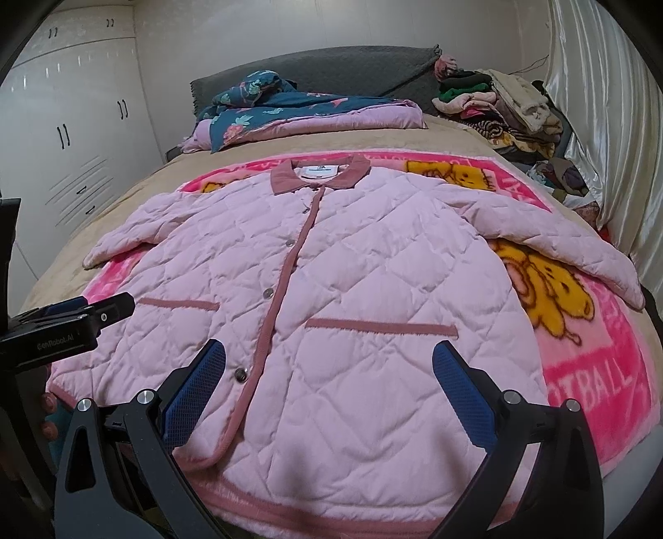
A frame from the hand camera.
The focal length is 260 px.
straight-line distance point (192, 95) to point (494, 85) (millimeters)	2493
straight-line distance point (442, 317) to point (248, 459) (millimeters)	204
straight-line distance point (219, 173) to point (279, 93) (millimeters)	1038
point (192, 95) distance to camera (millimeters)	1683
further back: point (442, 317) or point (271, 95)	point (271, 95)
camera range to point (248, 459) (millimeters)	145
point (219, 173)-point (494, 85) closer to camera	point (219, 173)
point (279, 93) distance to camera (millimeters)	1338
